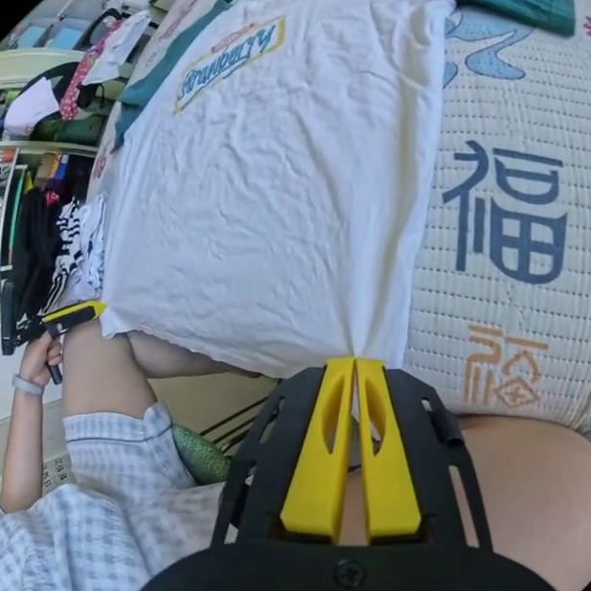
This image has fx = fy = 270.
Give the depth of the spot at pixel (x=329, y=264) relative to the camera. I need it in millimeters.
Depth: 221mm.
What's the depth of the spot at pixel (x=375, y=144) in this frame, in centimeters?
Approximately 19.7cm.
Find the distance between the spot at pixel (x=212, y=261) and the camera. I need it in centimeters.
31.1cm, roughly.
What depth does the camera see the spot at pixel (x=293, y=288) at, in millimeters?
245mm from the camera.
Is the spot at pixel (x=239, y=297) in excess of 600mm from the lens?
no
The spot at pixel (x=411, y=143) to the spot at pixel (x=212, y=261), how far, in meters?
Somewhere around 0.231m.
